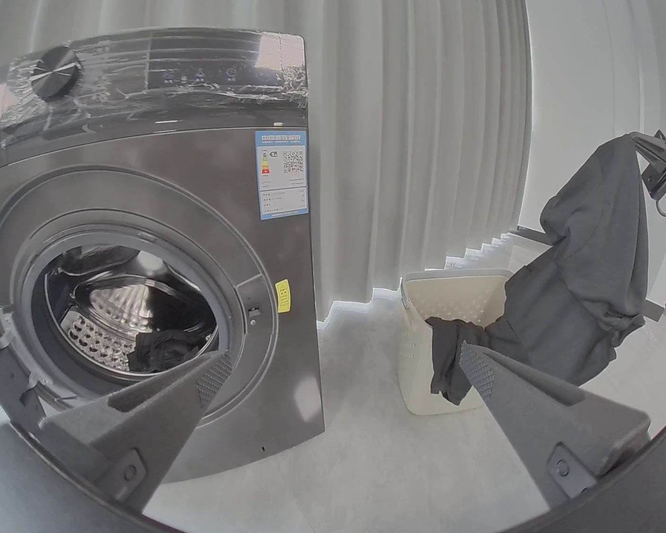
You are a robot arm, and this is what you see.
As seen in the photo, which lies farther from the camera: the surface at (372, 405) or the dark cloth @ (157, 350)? surface at (372, 405)
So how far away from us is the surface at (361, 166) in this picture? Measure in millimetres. 845
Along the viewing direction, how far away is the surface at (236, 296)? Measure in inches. 13.2
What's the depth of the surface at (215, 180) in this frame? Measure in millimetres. 252
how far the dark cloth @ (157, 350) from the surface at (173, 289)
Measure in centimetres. 17.0
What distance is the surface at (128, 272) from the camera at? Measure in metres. 0.486
